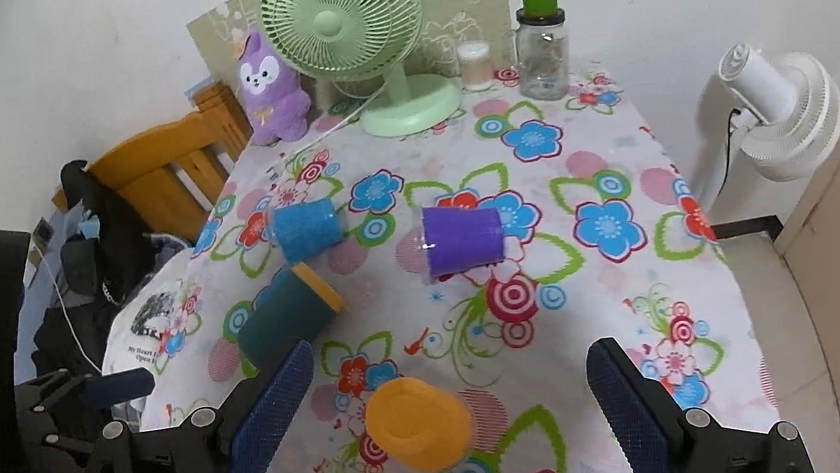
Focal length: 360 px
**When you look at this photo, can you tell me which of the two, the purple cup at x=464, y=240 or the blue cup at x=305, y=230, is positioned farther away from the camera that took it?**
blue cup

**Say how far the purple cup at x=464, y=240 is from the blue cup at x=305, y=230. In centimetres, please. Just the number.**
18.7

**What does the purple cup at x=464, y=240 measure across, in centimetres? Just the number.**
7.6

